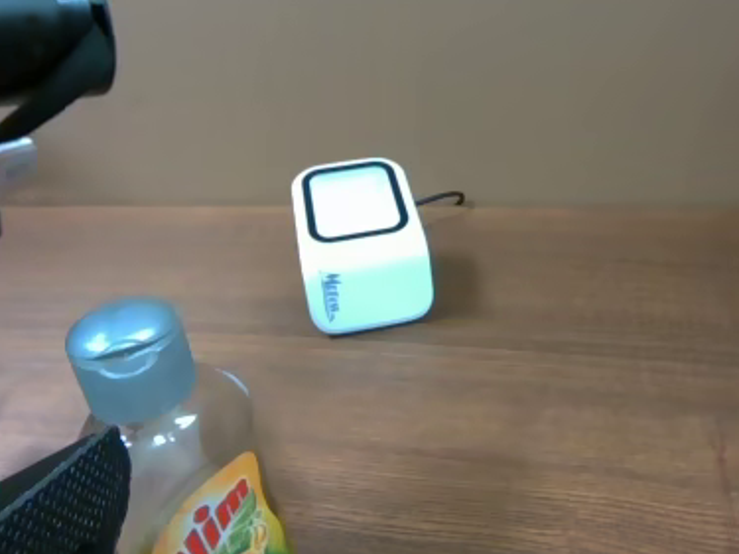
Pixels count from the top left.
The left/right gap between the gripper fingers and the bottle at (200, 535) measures 0.07 meters left.
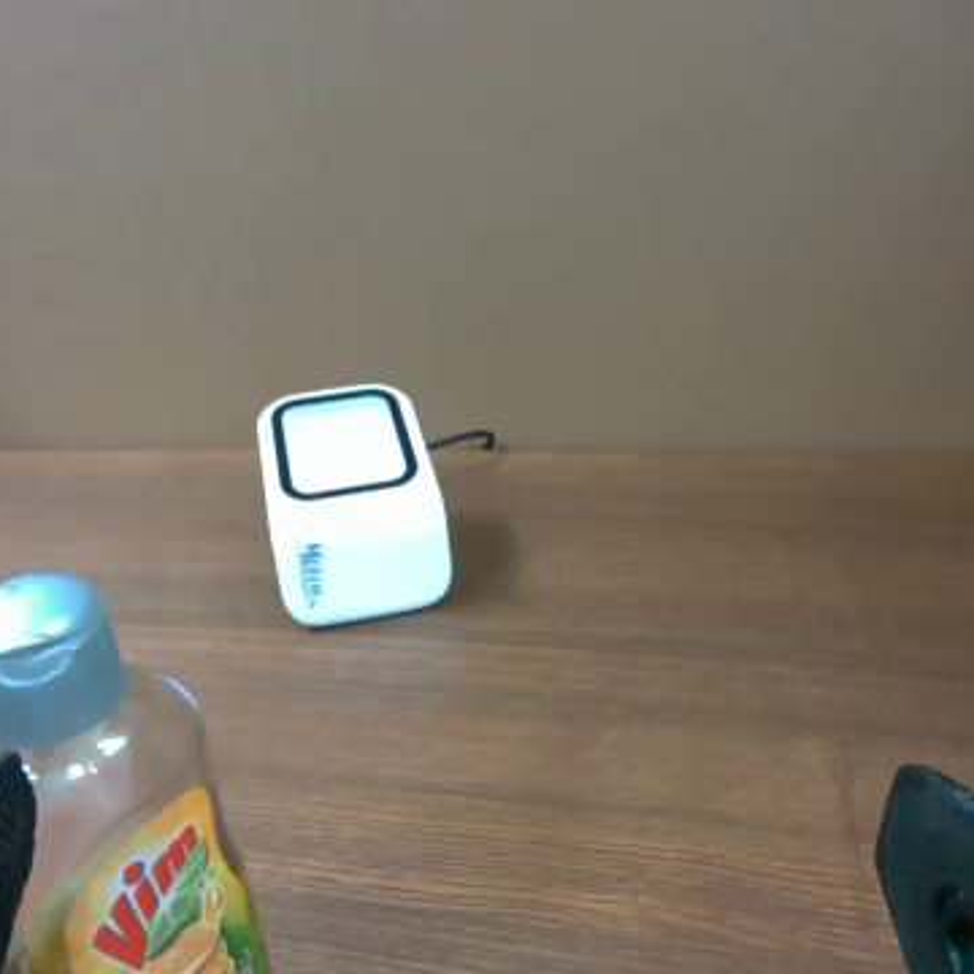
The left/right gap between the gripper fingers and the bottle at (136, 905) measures 0.07 meters left.
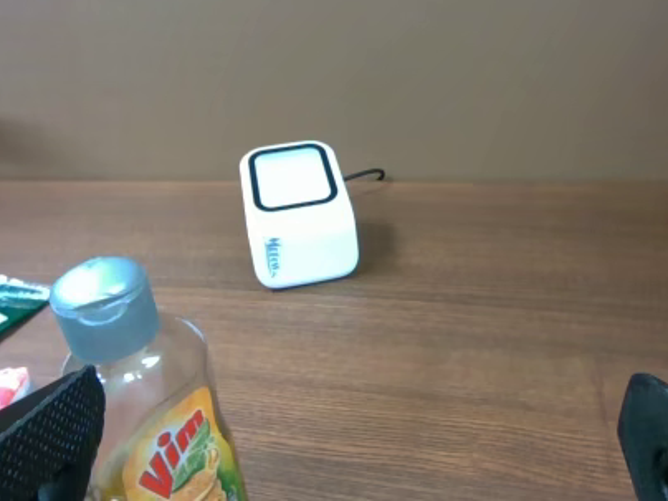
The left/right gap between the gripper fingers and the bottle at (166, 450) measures 0.07 meters left.
